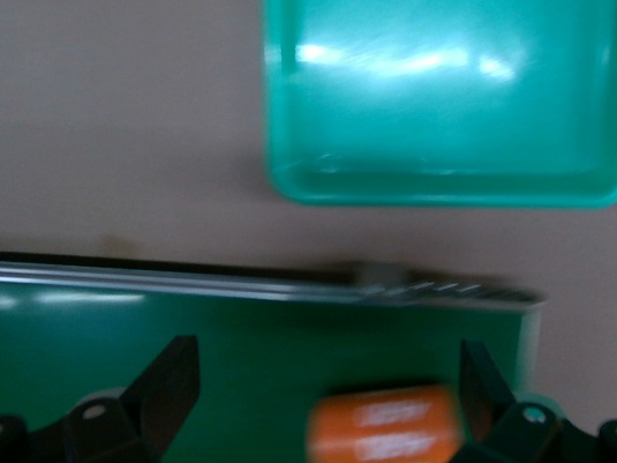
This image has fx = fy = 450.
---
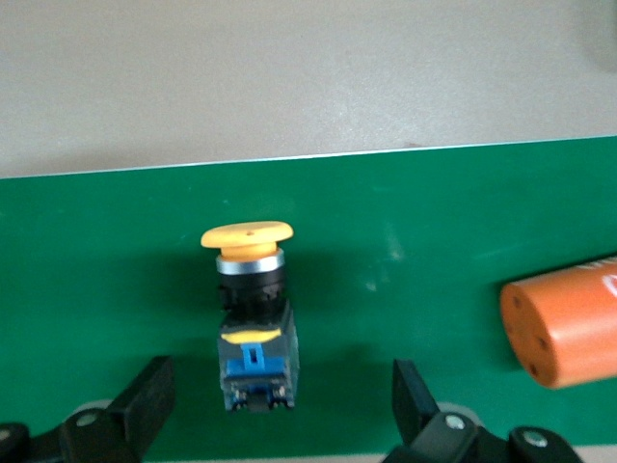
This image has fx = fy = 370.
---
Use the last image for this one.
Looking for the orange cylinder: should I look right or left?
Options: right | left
right

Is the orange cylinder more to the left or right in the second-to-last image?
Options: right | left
right

